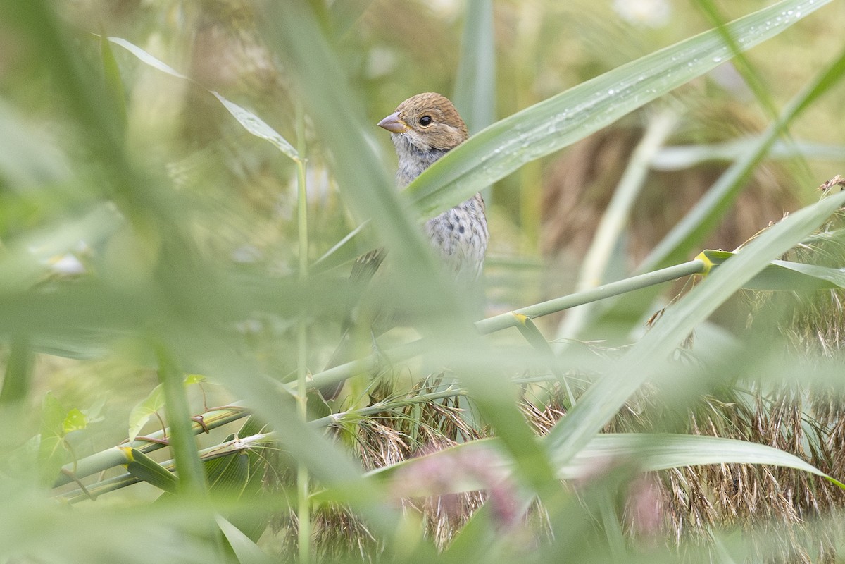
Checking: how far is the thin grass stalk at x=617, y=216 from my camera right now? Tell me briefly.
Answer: The distance between the lens and the thin grass stalk at x=617, y=216 is 51.3 cm.
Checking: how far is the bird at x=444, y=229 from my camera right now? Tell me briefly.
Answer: The distance between the lens and the bird at x=444, y=229 is 39.4 cm.
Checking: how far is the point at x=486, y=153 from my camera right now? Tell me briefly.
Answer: The distance between the lens and the point at x=486, y=153 is 27.5 cm.
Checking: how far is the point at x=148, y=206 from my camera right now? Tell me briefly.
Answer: The distance between the lens and the point at x=148, y=206 is 19.3 cm.
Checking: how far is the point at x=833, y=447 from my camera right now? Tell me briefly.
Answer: The distance between the lens and the point at x=833, y=447 is 29.4 cm.
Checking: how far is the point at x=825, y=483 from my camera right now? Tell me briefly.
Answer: The distance between the lens and the point at x=825, y=483 is 29.4 cm.
